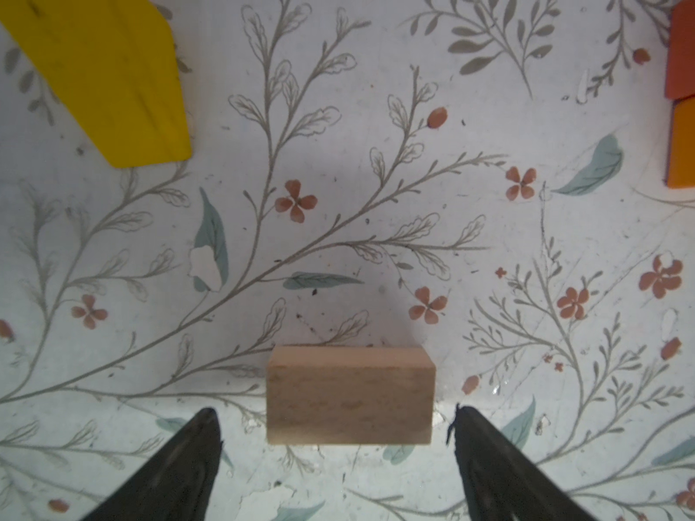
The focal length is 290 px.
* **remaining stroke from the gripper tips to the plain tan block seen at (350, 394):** 0.010 m
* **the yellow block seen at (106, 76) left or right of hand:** Left
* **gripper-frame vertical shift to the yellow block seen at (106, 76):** Up 0.094 m
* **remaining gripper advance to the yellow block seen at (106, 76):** 0.033 m
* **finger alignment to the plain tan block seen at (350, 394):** Right 0.004 m / up 0.002 m
